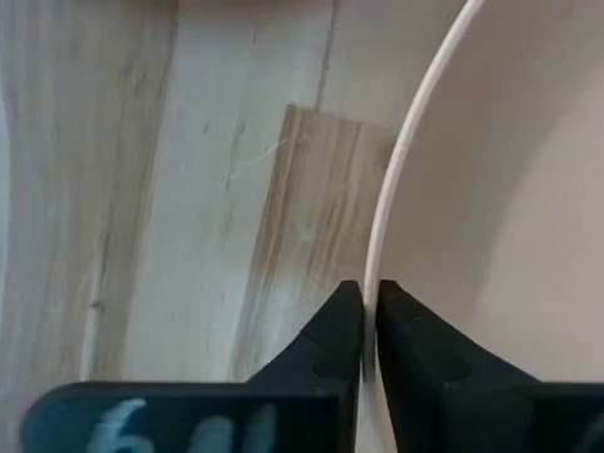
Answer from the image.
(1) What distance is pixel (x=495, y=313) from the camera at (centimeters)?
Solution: approx. 12.8 centimetres
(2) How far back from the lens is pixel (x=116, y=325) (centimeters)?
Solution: approx. 12.9 centimetres
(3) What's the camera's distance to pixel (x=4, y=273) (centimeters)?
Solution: approx. 12.4 centimetres
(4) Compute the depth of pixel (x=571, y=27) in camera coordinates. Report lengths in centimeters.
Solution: approx. 10.7 centimetres
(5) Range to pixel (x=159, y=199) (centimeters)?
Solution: approx. 11.9 centimetres
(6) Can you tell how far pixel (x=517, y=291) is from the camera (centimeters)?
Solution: approx. 12.9 centimetres
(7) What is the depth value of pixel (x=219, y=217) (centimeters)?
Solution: approx. 12.1 centimetres
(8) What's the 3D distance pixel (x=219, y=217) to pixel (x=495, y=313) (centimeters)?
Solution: approx. 9.3 centimetres
